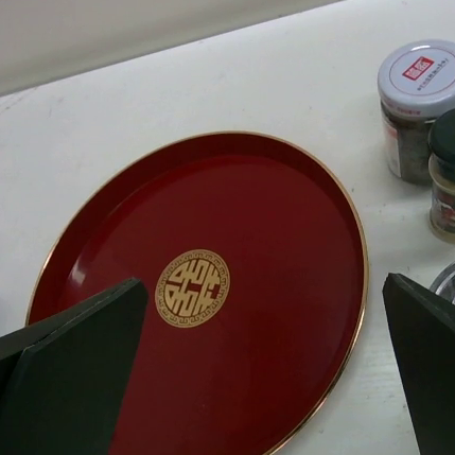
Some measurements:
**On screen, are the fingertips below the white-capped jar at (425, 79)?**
Yes.

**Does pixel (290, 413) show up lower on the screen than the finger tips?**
Yes.

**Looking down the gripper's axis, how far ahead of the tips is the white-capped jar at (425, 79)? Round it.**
0.17 m ahead.

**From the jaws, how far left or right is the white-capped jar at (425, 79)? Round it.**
It comes to 0.10 m to the right.

